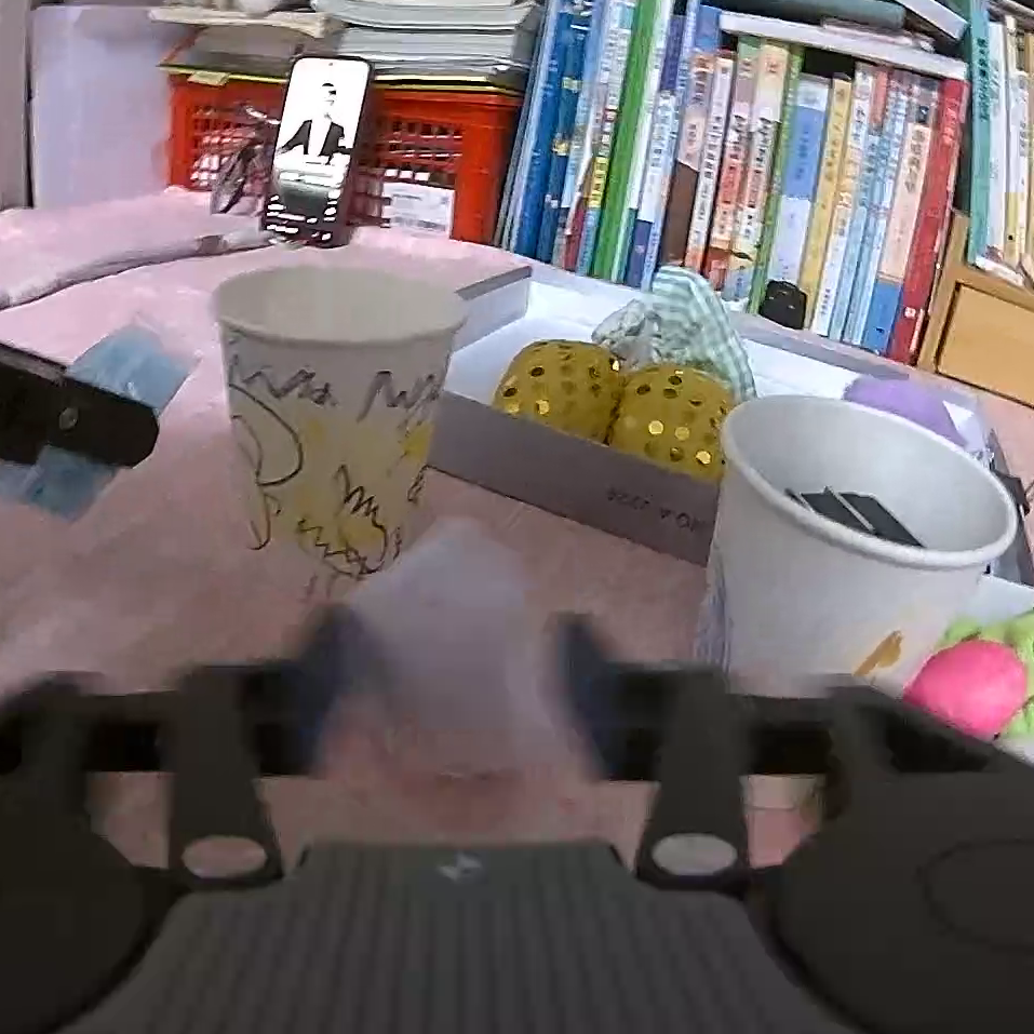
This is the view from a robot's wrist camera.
To line the pink ball up vertically with the scribbled paper cup in the picture, must the pink ball slide to the right?
A. no
B. yes

A. no

In the camera image, is it false that the scribbled paper cup isn't on the pink ball's left?
A. no
B. yes

B. yes

